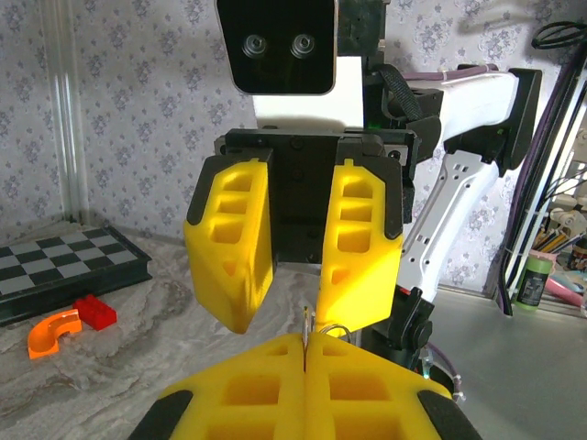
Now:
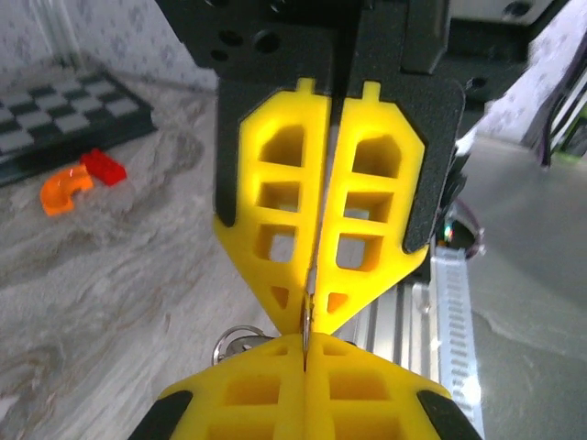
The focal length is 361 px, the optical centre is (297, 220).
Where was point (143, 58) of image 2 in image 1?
[145, 216]
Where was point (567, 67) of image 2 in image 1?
[504, 231]
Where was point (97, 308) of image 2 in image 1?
out of view
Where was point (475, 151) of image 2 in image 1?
[441, 300]
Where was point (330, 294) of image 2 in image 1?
moved
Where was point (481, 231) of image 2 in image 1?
[458, 377]
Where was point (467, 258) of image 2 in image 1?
hidden
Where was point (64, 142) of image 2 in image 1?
[62, 287]
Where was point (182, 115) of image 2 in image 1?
[175, 265]
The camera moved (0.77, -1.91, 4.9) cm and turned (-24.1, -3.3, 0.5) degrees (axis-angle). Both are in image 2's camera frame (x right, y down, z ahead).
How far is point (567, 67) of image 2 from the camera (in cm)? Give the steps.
Match in image 1: (504, 231)
Lens distortion: small
Without the rotation = (504, 231) rotated by (24.1, 3.3, -0.5) degrees = (551, 67)
Shift in x = 551 - 567 = -16 px
Pixels from centre = 551 - 297 = 254 px
Depth = (focal length * move right - pixels from centre * move ahead) / shift = (361 * 0.77 - 254 * 4.9) / (-16) = (277.97 - 1244.6) / (-16) = -966.63 / (-16) = 60.4 cm
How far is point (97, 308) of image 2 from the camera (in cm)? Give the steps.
Match in image 1: out of view, so can't triangulate
Estimated depth: about 38.1 cm
